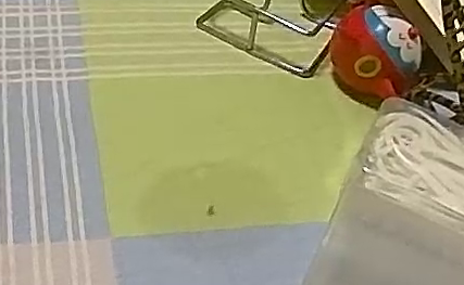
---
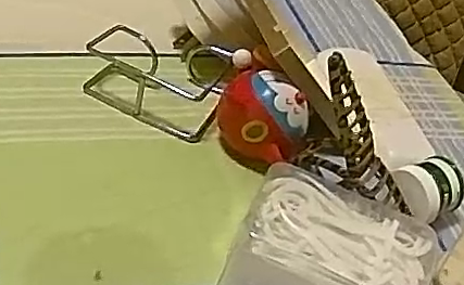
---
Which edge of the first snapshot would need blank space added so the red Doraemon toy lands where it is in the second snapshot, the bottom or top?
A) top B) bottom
A
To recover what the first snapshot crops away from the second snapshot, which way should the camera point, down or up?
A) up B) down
A
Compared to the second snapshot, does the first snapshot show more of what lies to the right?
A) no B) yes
A
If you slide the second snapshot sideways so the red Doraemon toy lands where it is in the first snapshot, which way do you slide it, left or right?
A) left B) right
B
